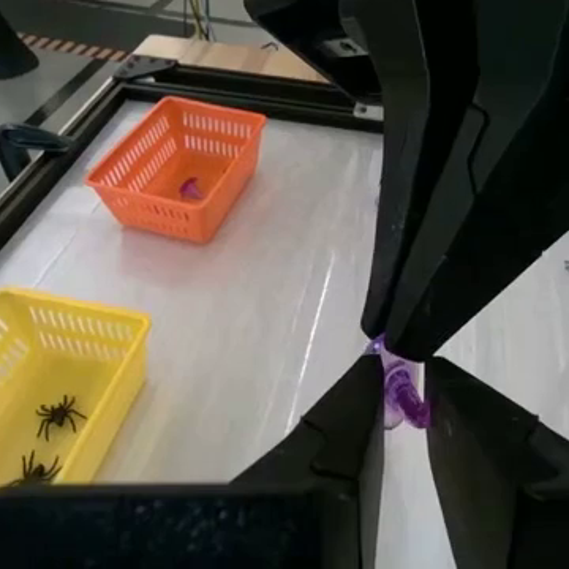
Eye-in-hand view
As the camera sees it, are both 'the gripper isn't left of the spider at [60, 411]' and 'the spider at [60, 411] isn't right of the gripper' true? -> Yes
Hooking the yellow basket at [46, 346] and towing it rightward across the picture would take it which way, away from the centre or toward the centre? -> Toward the centre
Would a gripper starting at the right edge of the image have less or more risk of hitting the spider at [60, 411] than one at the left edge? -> Less
